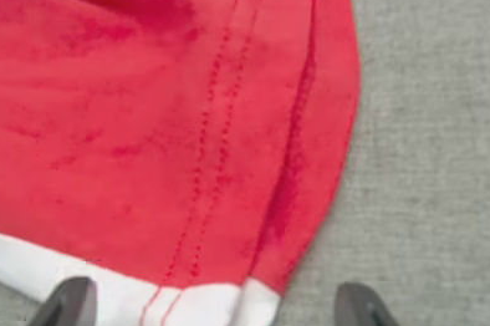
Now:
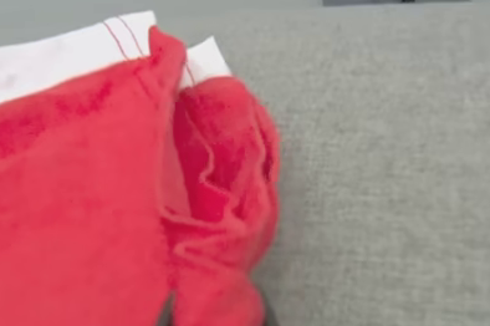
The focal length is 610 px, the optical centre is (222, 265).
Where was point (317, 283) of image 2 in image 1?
out of view
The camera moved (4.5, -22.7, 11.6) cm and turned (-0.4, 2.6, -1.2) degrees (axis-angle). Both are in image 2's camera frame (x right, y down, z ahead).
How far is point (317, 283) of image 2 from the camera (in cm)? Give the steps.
Match in image 1: out of view, so can't triangulate
Estimated depth ≈ 14.6 cm
